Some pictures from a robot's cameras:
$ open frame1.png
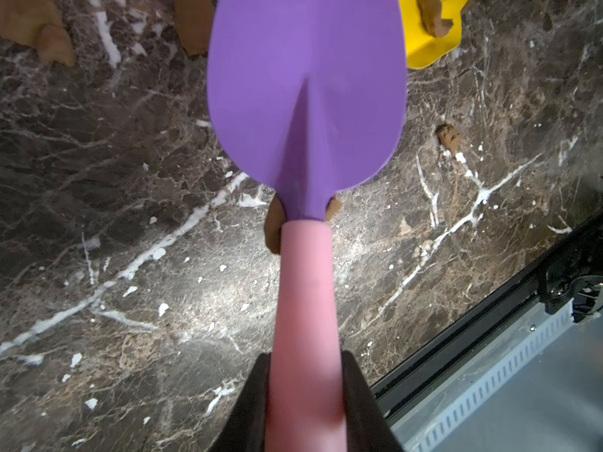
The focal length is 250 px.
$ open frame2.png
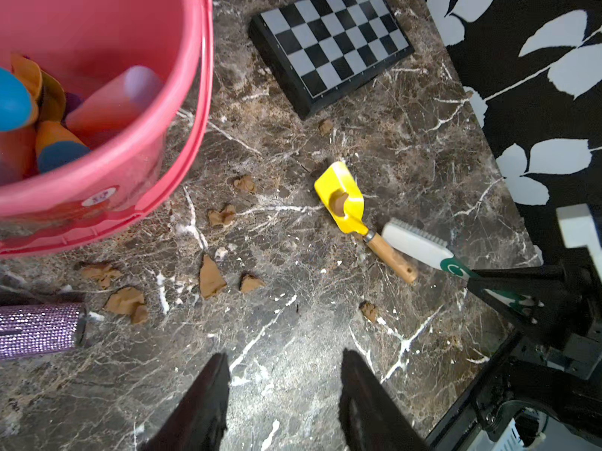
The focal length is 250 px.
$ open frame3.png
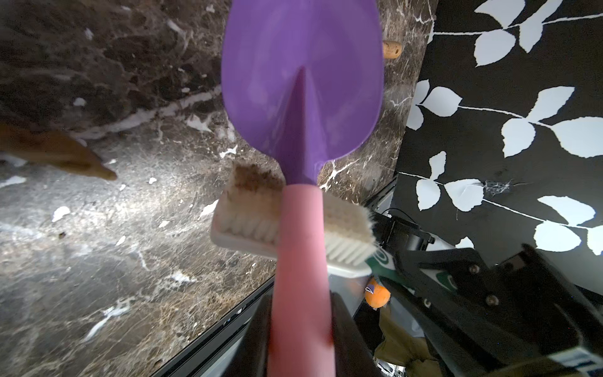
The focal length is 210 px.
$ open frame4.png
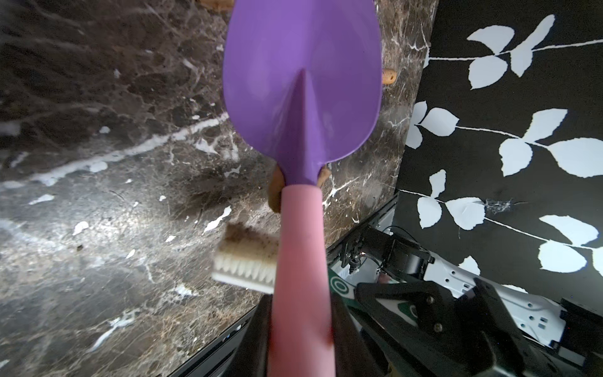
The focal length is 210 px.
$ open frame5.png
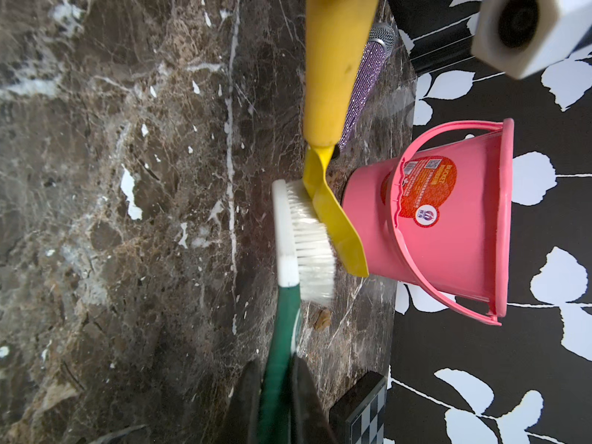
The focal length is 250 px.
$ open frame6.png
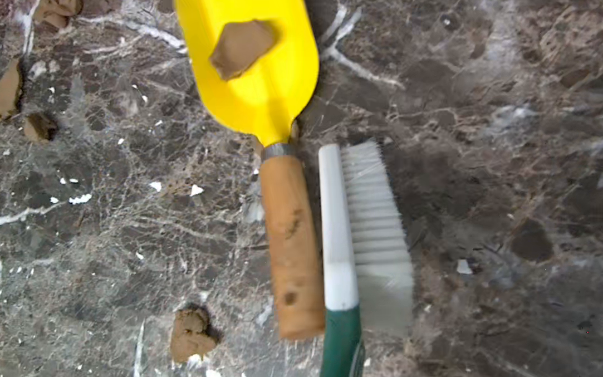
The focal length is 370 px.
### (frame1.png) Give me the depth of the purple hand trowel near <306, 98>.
3.5 inches

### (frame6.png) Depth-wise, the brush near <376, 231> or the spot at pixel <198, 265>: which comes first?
the brush near <376, 231>

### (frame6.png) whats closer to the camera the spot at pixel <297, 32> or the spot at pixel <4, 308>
the spot at pixel <297, 32>

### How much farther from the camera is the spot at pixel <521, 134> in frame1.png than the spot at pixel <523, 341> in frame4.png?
5.4 inches

